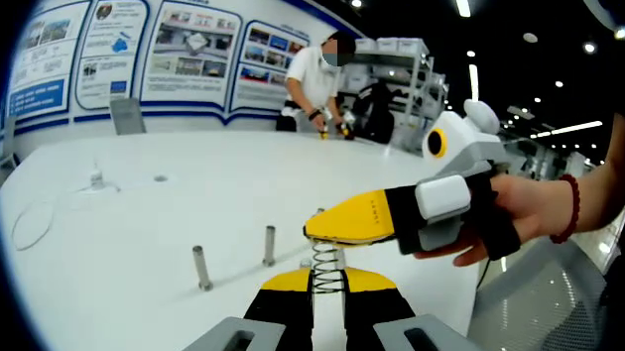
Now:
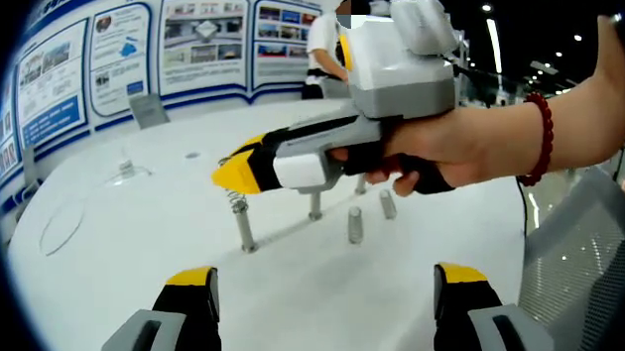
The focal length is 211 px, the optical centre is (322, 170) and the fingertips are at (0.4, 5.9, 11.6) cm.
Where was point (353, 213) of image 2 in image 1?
[304, 264]
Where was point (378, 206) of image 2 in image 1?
[329, 258]
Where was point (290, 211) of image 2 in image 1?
[244, 256]
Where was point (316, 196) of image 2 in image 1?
[271, 242]
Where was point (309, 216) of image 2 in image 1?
[262, 262]
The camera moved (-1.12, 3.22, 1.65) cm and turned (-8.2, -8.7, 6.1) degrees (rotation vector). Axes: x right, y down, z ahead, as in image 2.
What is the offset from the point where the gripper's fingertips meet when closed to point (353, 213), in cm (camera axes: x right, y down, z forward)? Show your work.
In image 1: (304, 264)
Lens distortion: too large to triangulate
Depth by eye ≈ 25.0 cm
Right of the camera ≈ 3.8 cm
Down from the camera ≈ 5.3 cm
From the fingertips = (right, down, depth) − fingertips = (3.8, 5.3, 25.0) − (0.4, 5.9, 11.6) = (3.4, -0.6, 13.4) cm
Is that point where the fingertips would close? no
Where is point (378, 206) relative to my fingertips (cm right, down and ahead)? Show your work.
In image 1: (329, 258)
Lens distortion: too large to triangulate
Depth by eye ≈ 28.1 cm
Right of the camera ≈ 7.7 cm
Down from the camera ≈ 5.1 cm
From the fingertips = (right, down, depth) − fingertips = (7.7, 5.1, 28.1) − (0.4, 5.9, 11.6) = (7.3, -0.8, 16.5) cm
Is that point where the fingertips would close? no
